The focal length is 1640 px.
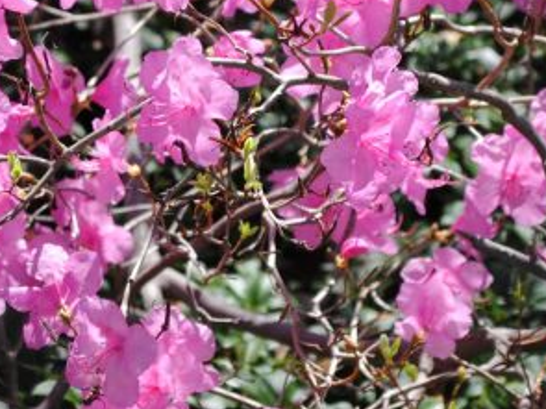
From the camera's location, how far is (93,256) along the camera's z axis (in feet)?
6.76

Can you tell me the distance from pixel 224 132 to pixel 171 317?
258 mm

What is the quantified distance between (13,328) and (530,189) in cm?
100

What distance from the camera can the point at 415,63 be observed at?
3.52 metres

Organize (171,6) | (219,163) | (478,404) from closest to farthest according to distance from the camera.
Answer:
(171,6) → (219,163) → (478,404)

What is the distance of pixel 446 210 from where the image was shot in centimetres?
329

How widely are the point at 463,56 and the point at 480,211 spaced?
1.16m

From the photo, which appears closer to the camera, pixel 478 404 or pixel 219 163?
pixel 219 163

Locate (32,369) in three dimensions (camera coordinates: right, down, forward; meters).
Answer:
(-0.41, 0.28, 2.79)

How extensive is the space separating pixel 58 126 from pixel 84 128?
2.70 feet

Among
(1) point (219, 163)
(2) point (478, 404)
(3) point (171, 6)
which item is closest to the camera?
(3) point (171, 6)

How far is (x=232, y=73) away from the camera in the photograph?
2218 mm

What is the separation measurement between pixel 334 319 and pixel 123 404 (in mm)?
896

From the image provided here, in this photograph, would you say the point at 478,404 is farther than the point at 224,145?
Yes

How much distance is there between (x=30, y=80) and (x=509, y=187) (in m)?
0.70

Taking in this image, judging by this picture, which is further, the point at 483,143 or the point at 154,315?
the point at 483,143

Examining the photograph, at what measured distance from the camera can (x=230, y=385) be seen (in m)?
2.78

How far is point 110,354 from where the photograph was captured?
1.94 meters

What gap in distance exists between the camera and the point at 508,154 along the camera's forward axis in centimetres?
237

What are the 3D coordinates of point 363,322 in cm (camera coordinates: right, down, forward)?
(15, 20, 284)

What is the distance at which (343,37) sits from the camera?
2149mm

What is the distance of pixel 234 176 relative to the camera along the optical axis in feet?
9.65

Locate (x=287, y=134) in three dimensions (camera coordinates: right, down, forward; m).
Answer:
(0.02, -0.10, 2.43)
